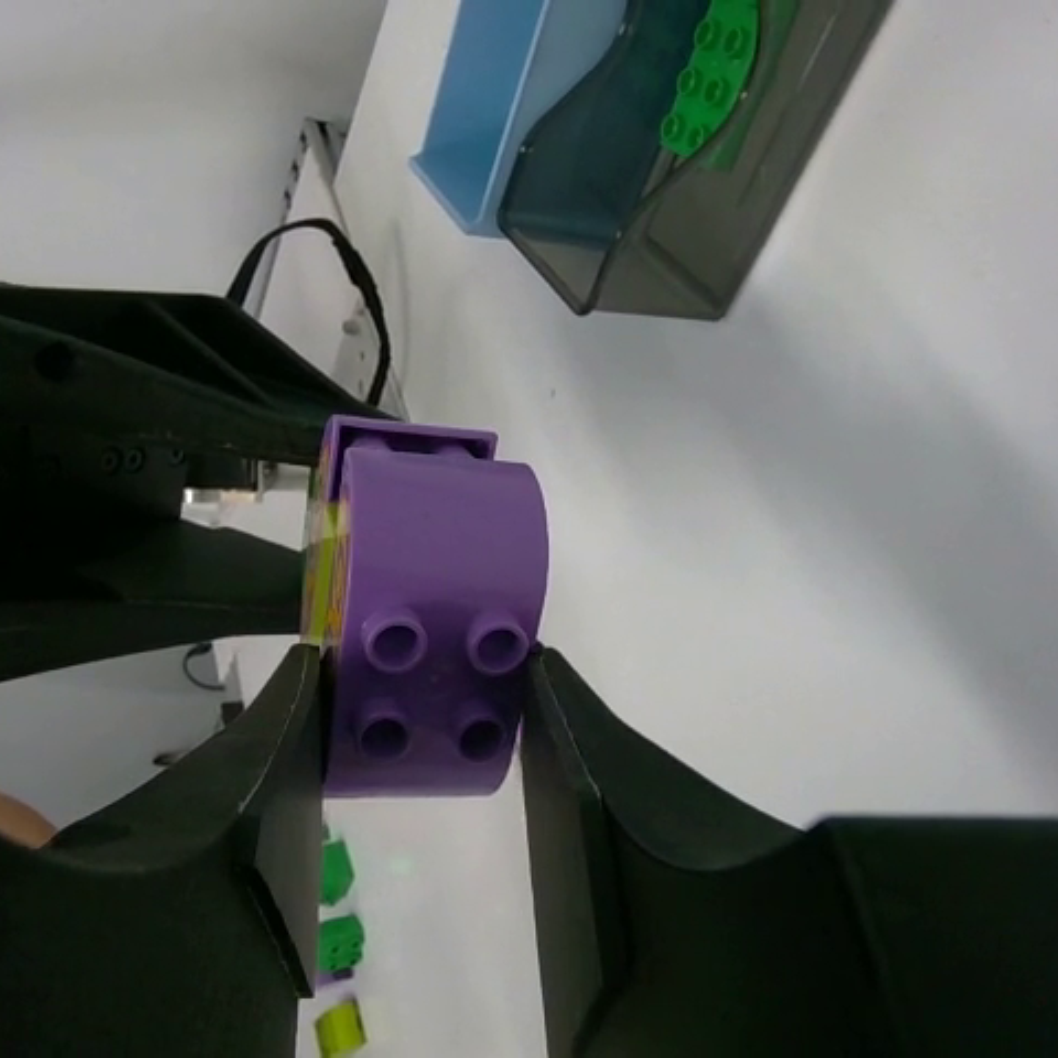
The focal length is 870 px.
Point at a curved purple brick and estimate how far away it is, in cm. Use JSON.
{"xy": [446, 523], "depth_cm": 13.4}
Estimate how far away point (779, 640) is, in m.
0.300
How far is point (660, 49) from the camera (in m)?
0.320
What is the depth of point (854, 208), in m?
0.271
